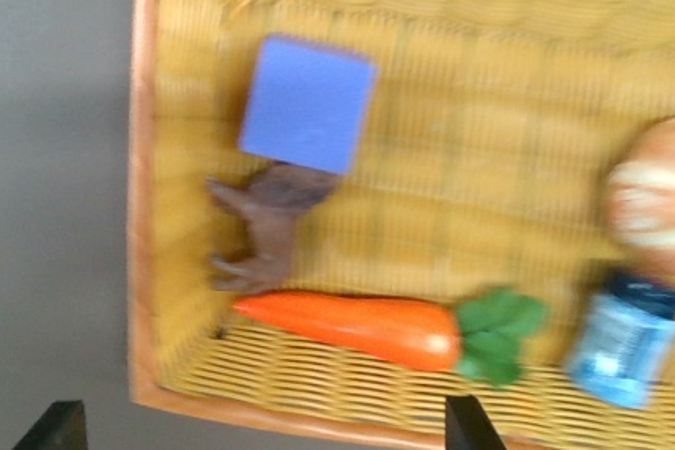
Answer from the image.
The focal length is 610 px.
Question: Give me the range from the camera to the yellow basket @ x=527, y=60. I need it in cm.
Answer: 37 cm

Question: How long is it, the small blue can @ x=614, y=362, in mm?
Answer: 76 mm

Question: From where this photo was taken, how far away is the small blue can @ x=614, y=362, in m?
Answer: 0.36 m

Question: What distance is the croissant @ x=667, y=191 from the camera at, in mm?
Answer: 339 mm

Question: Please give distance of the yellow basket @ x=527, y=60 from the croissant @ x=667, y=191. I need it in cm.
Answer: 11 cm

